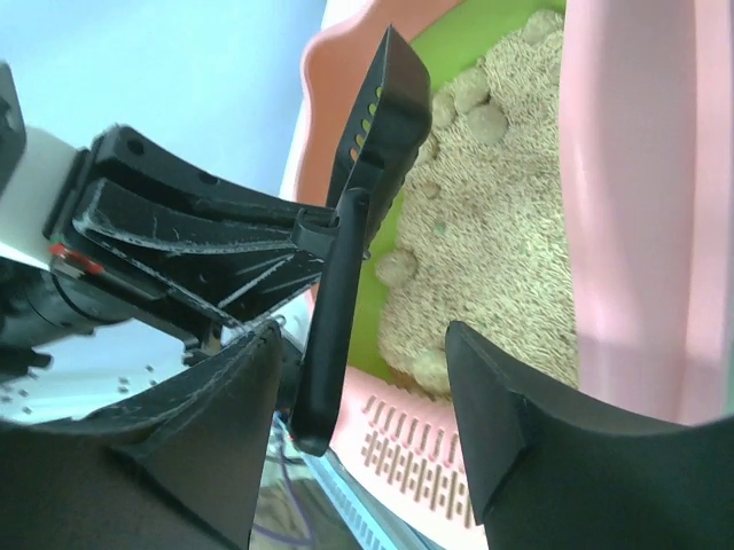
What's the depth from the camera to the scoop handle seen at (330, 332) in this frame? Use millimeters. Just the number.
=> 142
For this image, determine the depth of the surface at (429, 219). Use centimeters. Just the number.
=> 40.0
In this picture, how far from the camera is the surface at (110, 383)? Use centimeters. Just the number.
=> 46.6
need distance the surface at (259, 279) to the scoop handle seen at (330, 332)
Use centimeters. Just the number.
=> 8.7
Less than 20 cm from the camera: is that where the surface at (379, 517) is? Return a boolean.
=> false
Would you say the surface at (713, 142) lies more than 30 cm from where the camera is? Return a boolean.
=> false
